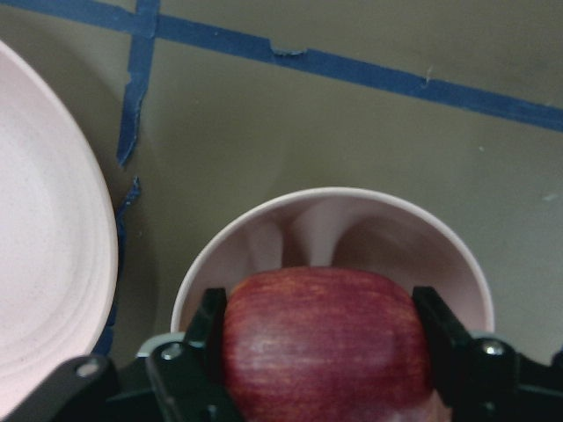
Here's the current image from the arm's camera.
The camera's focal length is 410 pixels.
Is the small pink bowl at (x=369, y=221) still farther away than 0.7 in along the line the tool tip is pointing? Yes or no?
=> yes
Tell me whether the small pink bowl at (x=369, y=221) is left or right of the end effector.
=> right
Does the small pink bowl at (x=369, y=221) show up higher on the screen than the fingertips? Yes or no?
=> yes
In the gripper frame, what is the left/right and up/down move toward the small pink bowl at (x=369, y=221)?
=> 1.0 in right, 1.1 in up
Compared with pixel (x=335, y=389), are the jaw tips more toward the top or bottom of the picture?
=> top
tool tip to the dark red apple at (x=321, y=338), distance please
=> roughly 1.6 in
